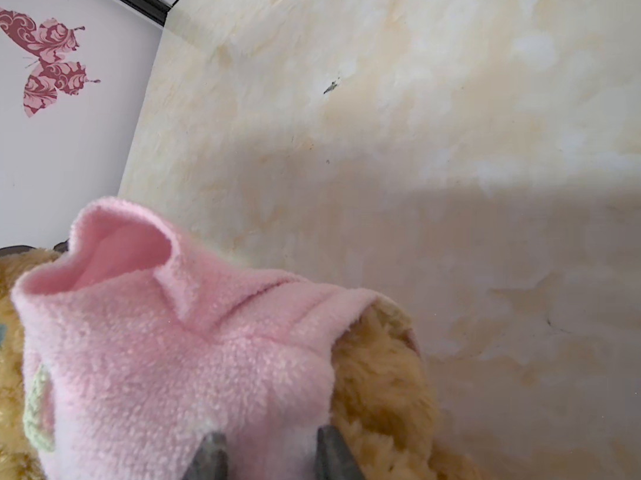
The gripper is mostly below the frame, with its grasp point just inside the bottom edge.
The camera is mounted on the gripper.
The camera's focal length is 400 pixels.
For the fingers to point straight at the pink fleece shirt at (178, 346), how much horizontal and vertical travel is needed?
left 2.4 cm, up 1.2 cm
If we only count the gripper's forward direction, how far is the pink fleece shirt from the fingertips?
~2.0 cm
